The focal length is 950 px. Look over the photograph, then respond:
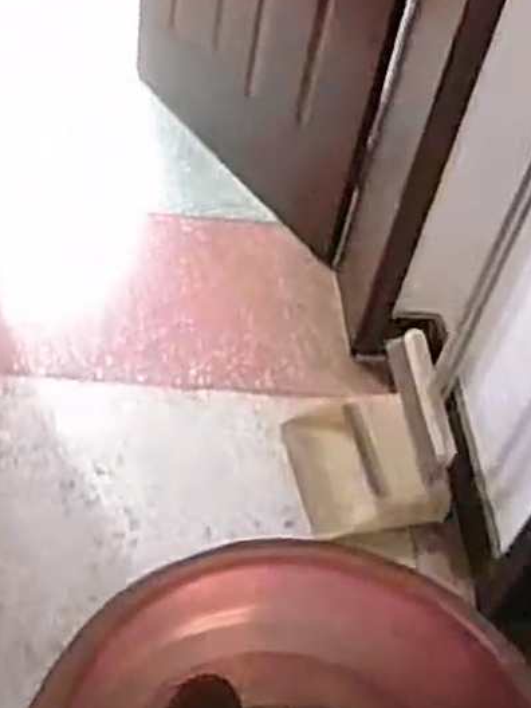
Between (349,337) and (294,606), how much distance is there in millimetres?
1312

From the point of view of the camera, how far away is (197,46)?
2.291 m

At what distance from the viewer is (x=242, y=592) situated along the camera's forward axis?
0.675 meters

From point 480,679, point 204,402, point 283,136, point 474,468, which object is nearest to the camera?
point 480,679

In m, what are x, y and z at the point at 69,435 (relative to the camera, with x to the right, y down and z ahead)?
(-0.363, 0.152, 1.729)

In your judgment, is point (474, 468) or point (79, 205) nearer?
point (474, 468)

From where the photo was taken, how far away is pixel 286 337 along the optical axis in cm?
198.2

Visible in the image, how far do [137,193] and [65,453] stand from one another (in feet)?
2.638

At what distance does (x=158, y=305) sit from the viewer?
6.595 ft

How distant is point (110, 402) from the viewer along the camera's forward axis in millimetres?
1796

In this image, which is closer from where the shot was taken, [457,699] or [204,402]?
[457,699]

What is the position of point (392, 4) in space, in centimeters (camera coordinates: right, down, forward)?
(22.7, -63.1, 177.9)

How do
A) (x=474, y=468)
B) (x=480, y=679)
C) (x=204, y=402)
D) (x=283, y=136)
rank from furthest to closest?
1. (x=283, y=136)
2. (x=204, y=402)
3. (x=474, y=468)
4. (x=480, y=679)

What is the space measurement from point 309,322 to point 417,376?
0.414 meters

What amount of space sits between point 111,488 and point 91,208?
800 mm

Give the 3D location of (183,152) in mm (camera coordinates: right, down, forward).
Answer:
(-209, -500, 2403)

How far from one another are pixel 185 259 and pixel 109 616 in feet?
5.011

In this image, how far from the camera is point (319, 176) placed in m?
2.077

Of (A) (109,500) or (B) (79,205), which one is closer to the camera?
(A) (109,500)

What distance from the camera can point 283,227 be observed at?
2217mm

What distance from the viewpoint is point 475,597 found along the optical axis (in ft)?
5.284

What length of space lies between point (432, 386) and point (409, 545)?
280mm

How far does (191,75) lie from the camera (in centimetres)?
235.9
